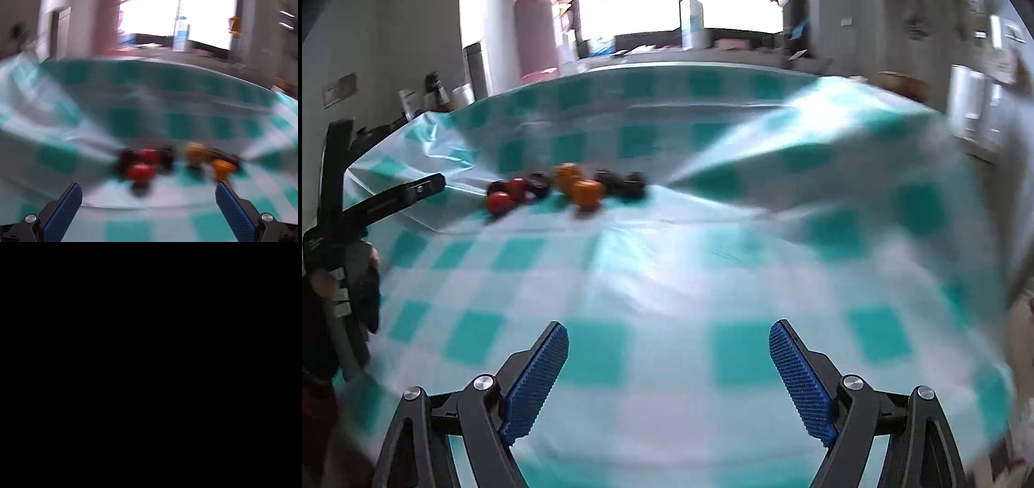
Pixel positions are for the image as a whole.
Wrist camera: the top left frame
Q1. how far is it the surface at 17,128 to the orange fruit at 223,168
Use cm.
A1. 31.3 centimetres

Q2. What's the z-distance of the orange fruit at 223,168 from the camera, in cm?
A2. 24.7 centimetres

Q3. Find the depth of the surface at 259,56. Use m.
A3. 0.975 metres

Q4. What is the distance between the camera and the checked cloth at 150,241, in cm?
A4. 14.9 centimetres

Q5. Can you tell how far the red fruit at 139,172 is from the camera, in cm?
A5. 22.7 centimetres

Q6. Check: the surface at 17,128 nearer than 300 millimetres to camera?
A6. yep

